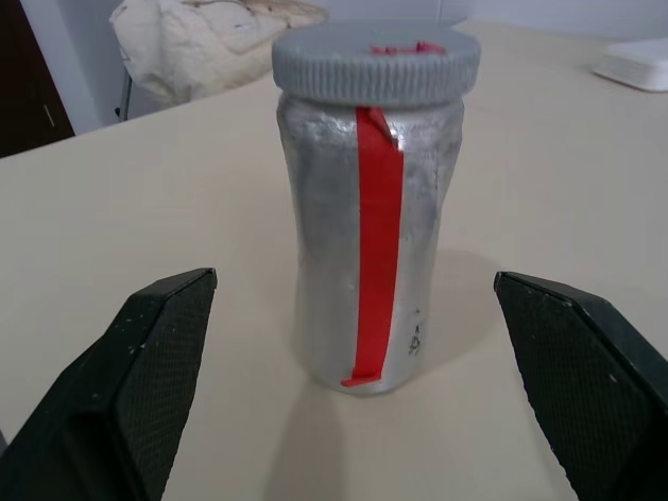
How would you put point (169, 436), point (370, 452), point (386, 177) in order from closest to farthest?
point (169, 436) < point (386, 177) < point (370, 452)

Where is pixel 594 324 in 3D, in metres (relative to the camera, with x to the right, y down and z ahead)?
(0.043, 0.012, 0.069)

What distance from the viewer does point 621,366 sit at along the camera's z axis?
63 mm

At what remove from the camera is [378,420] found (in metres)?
0.12

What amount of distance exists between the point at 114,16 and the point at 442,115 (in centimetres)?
121.9

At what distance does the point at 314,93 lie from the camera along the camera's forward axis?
80 millimetres

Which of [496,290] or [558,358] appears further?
[496,290]

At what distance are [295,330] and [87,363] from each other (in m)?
0.09

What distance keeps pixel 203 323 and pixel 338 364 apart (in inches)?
1.95

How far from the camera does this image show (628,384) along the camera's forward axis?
6.1 centimetres

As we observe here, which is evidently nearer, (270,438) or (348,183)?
(348,183)

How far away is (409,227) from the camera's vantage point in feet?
0.33

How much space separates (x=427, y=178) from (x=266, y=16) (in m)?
0.98

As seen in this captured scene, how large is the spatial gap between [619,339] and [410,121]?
5.2 cm

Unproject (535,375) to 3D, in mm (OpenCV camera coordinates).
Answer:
(41, 25, 84)

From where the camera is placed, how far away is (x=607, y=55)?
40.4cm

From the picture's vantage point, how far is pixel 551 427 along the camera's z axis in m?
0.08

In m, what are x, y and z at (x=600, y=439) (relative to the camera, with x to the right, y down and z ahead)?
(0.042, 0.030, 0.066)

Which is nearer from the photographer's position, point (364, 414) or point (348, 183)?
point (348, 183)

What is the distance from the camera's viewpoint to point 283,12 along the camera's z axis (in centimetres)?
91.3

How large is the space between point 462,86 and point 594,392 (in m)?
0.06

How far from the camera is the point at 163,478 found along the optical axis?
6.8 cm

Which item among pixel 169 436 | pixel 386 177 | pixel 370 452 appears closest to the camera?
pixel 169 436
